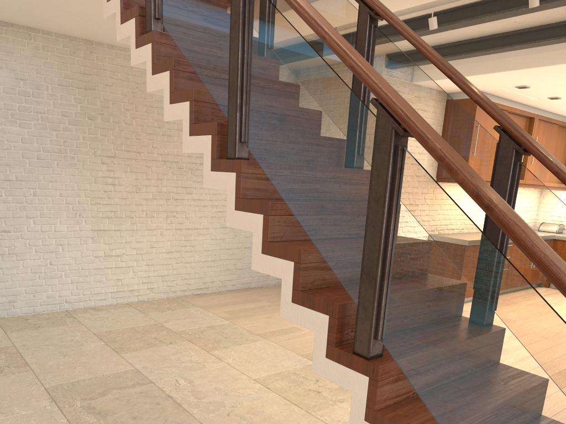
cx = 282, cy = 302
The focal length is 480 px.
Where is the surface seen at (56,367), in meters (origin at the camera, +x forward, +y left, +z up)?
(3.91, 1.84, -0.54)

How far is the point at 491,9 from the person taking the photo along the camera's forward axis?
375 cm

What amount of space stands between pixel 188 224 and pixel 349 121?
179 inches

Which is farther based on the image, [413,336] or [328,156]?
[328,156]

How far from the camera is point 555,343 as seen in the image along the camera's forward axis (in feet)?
4.59

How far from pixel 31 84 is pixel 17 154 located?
696mm

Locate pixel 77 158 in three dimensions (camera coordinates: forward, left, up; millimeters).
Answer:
(5178, 2206, 1544)

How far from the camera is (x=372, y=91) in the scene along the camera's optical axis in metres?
1.75

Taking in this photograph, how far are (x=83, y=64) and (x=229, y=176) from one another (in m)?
3.56

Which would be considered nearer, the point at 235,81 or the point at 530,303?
the point at 530,303

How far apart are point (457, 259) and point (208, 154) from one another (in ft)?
5.23

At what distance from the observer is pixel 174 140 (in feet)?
19.1

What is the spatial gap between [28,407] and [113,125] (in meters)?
3.38

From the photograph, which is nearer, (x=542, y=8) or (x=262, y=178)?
(x=262, y=178)

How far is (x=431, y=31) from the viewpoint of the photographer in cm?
416

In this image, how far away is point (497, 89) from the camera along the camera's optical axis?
19.7ft

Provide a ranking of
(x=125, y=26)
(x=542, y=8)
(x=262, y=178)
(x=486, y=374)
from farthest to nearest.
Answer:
(x=542, y=8) → (x=125, y=26) → (x=262, y=178) → (x=486, y=374)

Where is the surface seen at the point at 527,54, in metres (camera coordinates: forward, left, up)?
(4.88, -2.48, 2.51)

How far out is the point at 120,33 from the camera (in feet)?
11.0

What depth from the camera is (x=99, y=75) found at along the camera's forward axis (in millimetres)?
5129

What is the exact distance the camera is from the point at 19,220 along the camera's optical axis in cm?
497

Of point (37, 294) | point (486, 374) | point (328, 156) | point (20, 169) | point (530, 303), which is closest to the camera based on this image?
point (530, 303)

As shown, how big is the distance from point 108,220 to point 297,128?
3.97m
